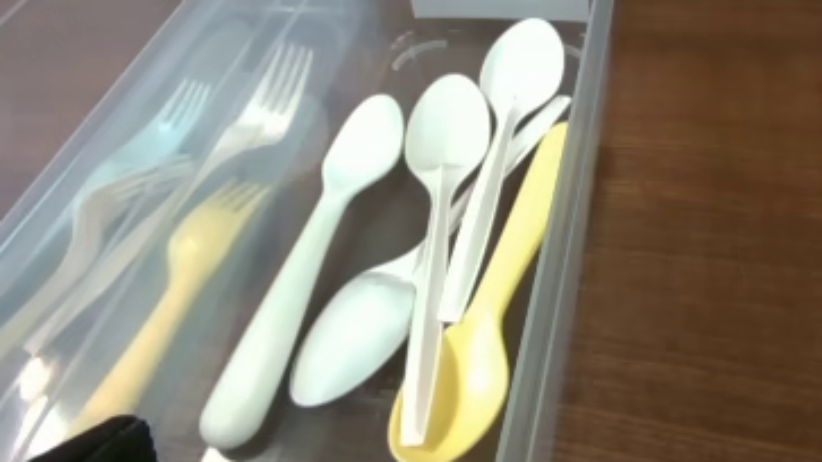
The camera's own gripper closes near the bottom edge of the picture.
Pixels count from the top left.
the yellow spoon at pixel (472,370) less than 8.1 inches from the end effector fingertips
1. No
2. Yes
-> 2.
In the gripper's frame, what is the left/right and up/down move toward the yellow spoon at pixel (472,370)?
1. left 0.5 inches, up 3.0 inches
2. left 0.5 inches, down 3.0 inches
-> 2.
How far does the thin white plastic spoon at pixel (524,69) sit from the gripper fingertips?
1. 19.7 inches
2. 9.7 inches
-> 2.
